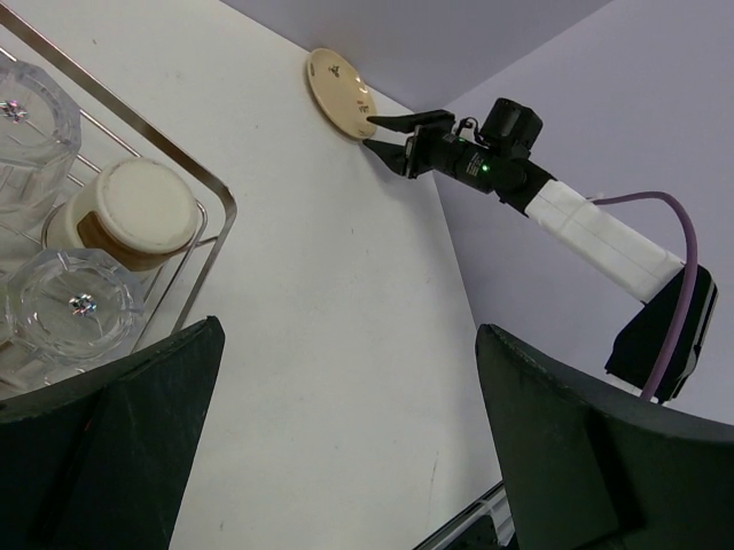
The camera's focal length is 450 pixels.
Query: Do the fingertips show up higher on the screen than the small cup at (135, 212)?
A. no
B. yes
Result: A
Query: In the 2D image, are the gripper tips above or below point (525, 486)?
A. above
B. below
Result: A
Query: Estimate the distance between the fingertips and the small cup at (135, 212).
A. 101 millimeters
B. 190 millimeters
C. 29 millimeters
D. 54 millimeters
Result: B
